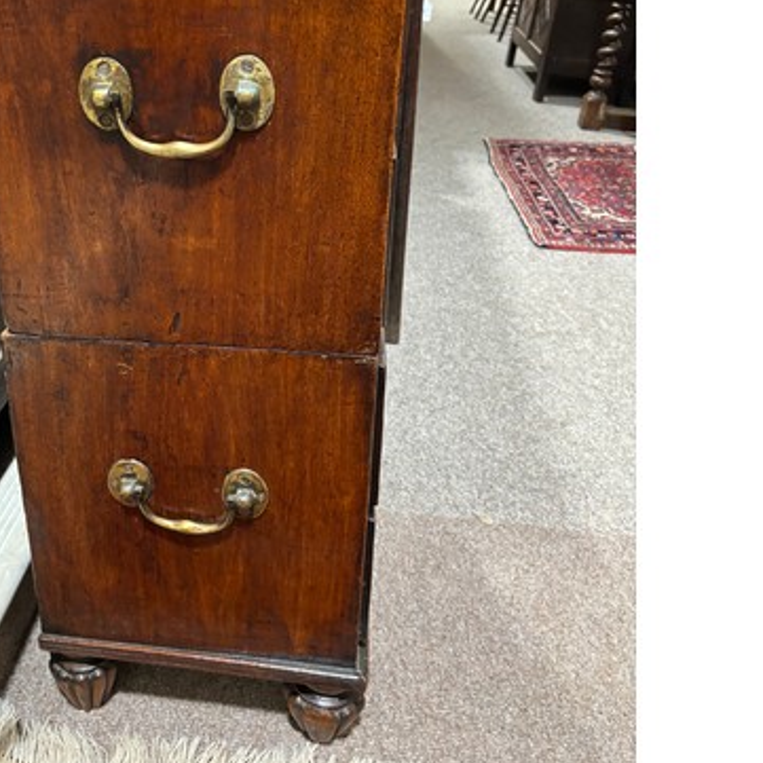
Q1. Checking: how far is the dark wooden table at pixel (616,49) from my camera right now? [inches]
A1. 169.6 in

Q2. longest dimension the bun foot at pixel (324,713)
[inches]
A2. 3.6 in

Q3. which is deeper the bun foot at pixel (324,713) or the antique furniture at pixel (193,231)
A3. the bun foot

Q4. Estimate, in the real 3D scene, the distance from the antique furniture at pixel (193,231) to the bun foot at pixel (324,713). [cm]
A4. 69.3 cm

